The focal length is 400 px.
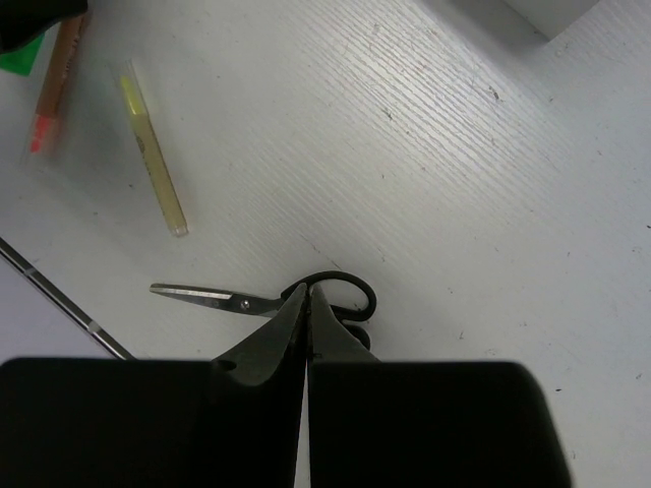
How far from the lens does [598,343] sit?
242mm

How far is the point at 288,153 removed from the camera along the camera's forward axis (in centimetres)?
25.1

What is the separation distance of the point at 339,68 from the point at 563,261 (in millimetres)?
177

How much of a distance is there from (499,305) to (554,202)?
69 mm

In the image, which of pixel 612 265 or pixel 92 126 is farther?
pixel 92 126

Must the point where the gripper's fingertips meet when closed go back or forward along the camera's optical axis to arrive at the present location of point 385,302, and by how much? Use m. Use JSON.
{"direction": "forward", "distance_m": 0.108}

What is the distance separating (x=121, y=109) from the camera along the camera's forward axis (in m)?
0.26

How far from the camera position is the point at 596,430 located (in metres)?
0.25

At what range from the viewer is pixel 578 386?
0.814 feet

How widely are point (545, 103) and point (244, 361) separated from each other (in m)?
0.23

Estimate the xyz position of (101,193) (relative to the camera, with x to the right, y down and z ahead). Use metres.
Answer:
(-0.156, -0.039, 0.275)

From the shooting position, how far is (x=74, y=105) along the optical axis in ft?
0.88

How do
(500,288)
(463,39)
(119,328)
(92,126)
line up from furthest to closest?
(119,328), (92,126), (500,288), (463,39)

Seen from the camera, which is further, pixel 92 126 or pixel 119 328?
pixel 119 328

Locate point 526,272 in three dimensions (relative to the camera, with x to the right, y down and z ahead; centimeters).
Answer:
(12.2, 1.4, 24.1)

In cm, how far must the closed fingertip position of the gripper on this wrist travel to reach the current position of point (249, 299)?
12.9

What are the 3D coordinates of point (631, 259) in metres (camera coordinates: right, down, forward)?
(0.179, 0.006, 0.231)

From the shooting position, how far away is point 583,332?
24.2 centimetres

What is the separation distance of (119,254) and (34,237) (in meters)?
0.07

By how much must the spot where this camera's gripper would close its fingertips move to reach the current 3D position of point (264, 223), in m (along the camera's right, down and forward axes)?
(-0.034, -0.034, 0.112)

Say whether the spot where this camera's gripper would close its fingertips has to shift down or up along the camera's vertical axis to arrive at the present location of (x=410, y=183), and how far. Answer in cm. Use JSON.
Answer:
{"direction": "up", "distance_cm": 5.7}

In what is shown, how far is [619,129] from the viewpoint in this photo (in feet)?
0.72

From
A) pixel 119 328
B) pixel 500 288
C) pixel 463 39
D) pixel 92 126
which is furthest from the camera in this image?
pixel 119 328

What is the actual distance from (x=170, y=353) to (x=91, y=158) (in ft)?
0.48

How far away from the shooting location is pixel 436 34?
226 mm

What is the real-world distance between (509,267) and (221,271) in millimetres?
186
